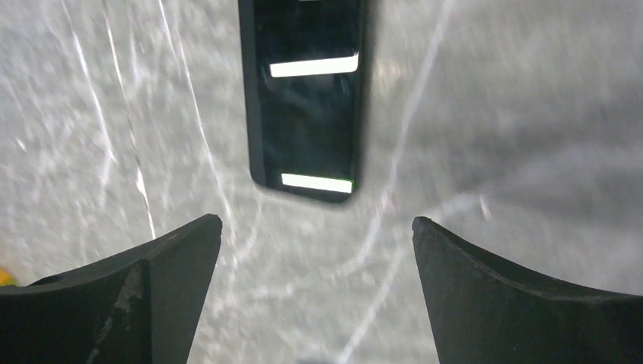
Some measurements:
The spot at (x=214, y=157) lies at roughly 228 mm from the camera.
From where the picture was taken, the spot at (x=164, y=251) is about 100 mm away.
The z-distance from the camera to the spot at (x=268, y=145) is 204 mm.
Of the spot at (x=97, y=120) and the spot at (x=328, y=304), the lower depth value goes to the spot at (x=328, y=304).
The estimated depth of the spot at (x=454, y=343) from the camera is 99 mm.
